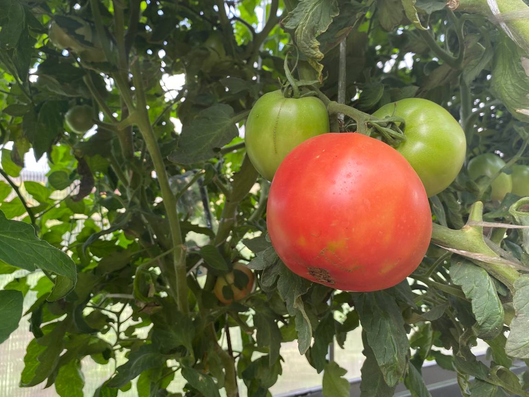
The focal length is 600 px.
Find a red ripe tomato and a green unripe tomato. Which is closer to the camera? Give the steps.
Red ripe tomato: pixel (348, 212), depth ≈ 31.3 cm
Green unripe tomato: pixel (428, 140), depth ≈ 36.4 cm
Compare the depths: 31.3 < 36.4
Closer to the camera: red ripe tomato
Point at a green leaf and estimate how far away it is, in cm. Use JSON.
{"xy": [383, 332], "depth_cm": 39.5}
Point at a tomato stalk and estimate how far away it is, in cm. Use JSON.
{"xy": [162, 180], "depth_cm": 57.8}
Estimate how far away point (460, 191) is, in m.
0.53
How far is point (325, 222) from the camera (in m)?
0.31
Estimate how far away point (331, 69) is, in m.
0.48
